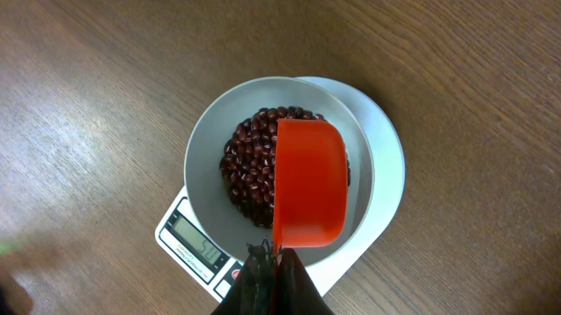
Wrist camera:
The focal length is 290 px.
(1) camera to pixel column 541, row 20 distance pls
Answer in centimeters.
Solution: That's 21.7 cm.
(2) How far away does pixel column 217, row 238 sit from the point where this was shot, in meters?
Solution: About 0.188 m.
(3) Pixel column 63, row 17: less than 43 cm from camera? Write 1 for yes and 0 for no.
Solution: 1
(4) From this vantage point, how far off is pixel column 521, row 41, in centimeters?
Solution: Somewhere near 22.0 cm.
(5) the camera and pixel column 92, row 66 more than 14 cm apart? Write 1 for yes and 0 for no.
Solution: 1
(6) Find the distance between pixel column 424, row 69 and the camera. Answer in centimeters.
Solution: I'd say 23.4 cm.
